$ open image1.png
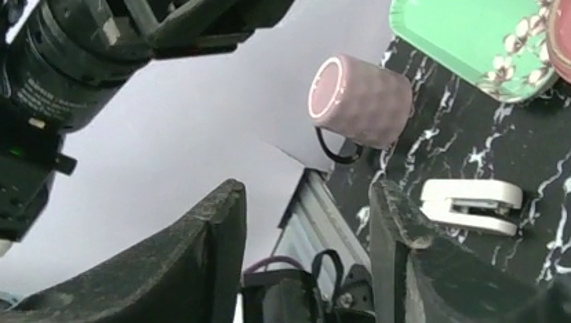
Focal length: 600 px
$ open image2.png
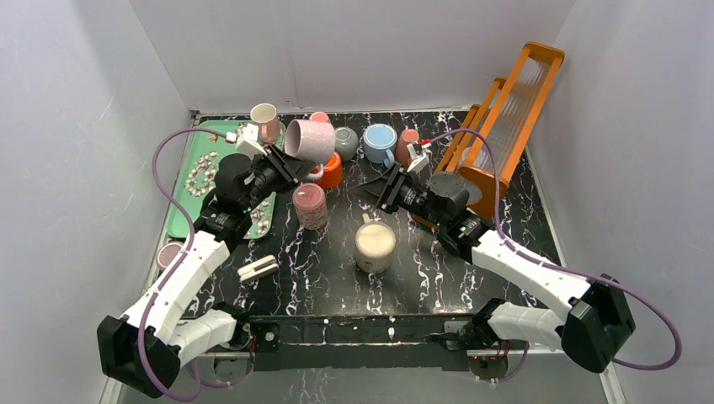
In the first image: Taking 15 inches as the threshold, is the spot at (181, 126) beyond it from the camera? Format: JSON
{"value": true}

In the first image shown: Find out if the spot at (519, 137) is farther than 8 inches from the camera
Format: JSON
{"value": true}

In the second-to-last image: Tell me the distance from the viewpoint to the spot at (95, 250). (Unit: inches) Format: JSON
{"value_in": 31.3}

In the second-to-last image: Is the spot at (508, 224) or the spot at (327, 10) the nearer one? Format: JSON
{"value": "spot at (508, 224)"}

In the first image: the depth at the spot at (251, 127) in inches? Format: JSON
{"value_in": 30.6}

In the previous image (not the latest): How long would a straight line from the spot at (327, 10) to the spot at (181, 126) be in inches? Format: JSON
{"value_in": 9.1}

